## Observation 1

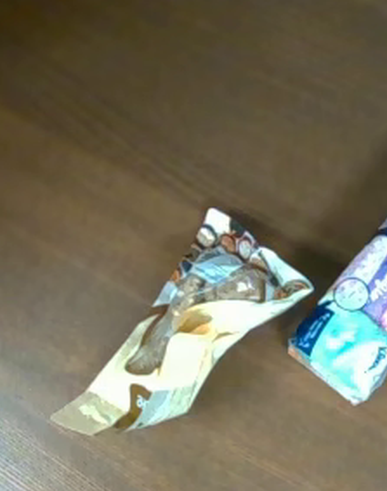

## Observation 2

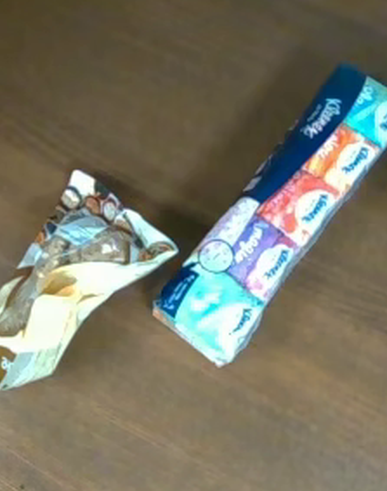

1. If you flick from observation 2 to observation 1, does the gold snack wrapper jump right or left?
Right.
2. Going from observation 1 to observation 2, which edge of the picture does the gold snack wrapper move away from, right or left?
Right.
